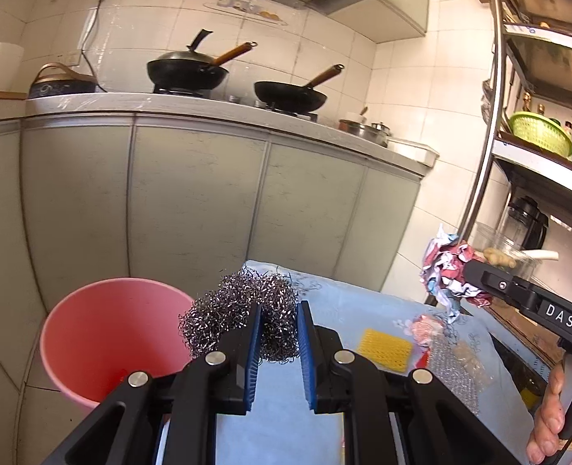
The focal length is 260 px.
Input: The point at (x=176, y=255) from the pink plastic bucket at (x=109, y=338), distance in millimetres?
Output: 467 millimeters
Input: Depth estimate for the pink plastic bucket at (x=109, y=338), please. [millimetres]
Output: 309 millimeters
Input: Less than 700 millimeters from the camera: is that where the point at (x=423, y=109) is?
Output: No
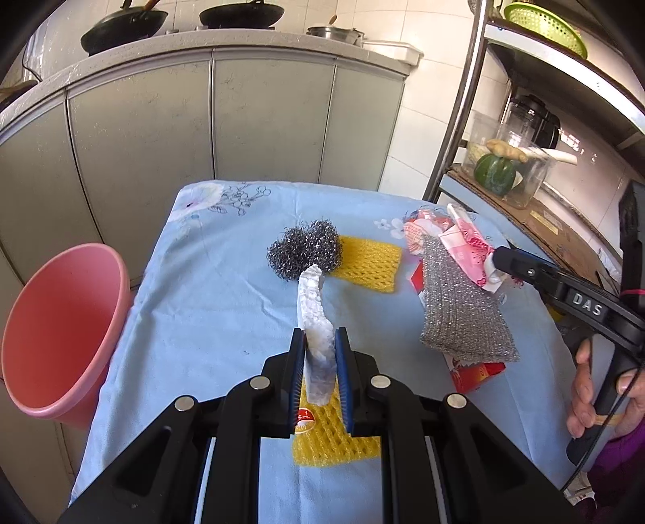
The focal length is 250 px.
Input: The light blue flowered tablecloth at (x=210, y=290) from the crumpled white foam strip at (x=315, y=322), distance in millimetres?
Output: 130 millimeters
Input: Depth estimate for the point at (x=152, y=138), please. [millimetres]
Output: 465 millimeters
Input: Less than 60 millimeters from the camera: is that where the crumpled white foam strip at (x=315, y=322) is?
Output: No
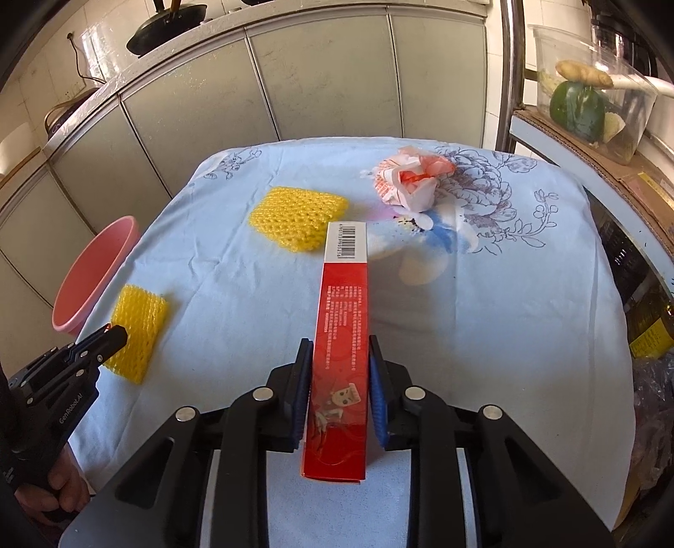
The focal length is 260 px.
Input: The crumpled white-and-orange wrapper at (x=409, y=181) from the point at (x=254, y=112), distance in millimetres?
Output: 648 millimeters
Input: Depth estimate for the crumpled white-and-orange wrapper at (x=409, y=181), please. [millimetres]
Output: 182 millimeters
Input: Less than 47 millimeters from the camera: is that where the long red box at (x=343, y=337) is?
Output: No
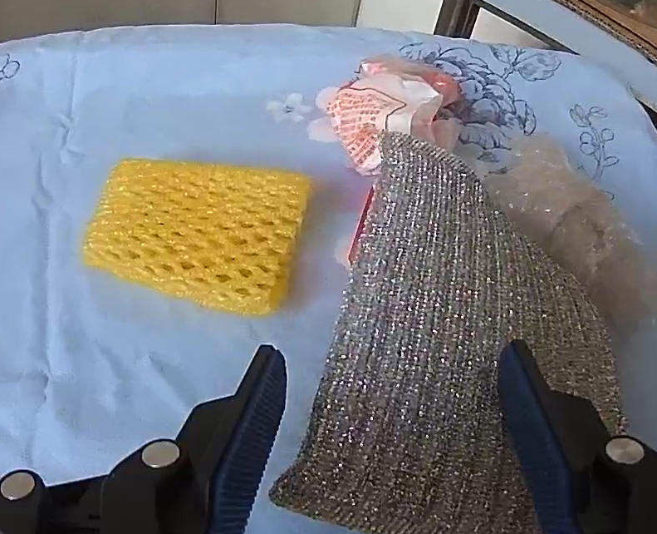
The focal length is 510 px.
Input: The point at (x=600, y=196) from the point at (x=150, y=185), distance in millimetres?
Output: 183 millimeters
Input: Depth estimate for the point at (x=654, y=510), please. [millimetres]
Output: 58 millimeters
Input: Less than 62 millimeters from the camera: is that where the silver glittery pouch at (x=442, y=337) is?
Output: No
